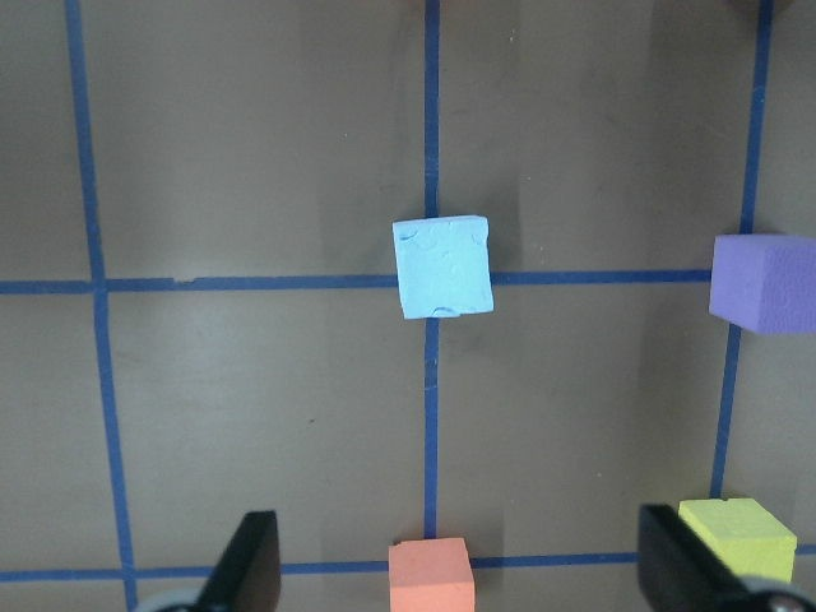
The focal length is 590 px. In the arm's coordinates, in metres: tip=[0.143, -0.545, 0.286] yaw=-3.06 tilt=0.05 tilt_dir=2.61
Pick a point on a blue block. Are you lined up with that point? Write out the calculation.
Blue block: at (443, 270)
Going straight down, the gripper lands at: (410, 328)
Error right in the picture ≈ 0.019 m
Error up in the picture ≈ 0.048 m
Picture right, in the arm's axes = (cos(yaw), sin(yaw)) = (cos(-3.06), sin(-3.06)) = (-0.997, -0.082)
Picture up, in the arm's axes = (-sin(yaw), cos(yaw)) = (0.082, -0.997)
Move = error right × picture right + error up × picture up = 0.019 × (-0.997, -0.082) + 0.048 × (0.082, -0.997) = (-0.015, -0.049) m
New position = tip + move = (0.143, -0.545) + (-0.015, -0.049) = (0.128, -0.594) m
Distance to move = √((-0.015)² + (-0.049)²) = 0.051 m
Lined up (within 0.02 m)? 0.051 ≥ 0.02, so no
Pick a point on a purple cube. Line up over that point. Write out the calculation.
Purple cube: at (763, 274)
Going straight down, the gripper lands at: (410, 328)
Error right in the picture ≈ 0.231 m
Error up in the picture ≈ 0.039 m
Picture right, in the arm's axes = (cos(yaw), sin(yaw)) = (cos(-3.06), sin(-3.06)) = (-0.997, -0.082)
Picture up, in the arm's axes = (-sin(yaw), cos(yaw)) = (0.082, -0.997)
Move = error right × picture right + error up × picture up = 0.231 × (-0.997, -0.082) + 0.039 × (0.082, -0.997) = (-0.227, -0.058) m
New position = tip + move = (0.143, -0.545) + (-0.227, -0.058) = (-0.084, -0.603) m
Distance to move = √((-0.227)² + (-0.058)²) = 0.234 m
Lined up before the move (within 0.02 m)? 0.234 ≥ 0.02, so no
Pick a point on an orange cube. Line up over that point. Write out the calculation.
Orange cube: at (429, 570)
Going straight down, the gripper lands at: (410, 328)
Error right in the picture ≈ 0.007 m
Error up in the picture ≈ -0.180 m
Picture right, in the arm's axes = (cos(yaw), sin(yaw)) = (cos(-3.06), sin(-3.06)) = (-0.997, -0.082)
Picture up, in the arm's axes = (-sin(yaw), cos(yaw)) = (0.082, -0.997)
Move = error right × picture right + error up × picture up = 0.007 × (-0.997, -0.082) + (-0.180) × (0.082, -0.997) = (-0.022, 0.179) m
New position = tip + move = (0.143, -0.545) + (-0.022, 0.179) = (0.121, -0.366) m
Distance to move = √((-0.022)² + 0.179²) = 0.180 m
Lined up before the move (within 0.02 m)? 0.180 ≥ 0.02, so no
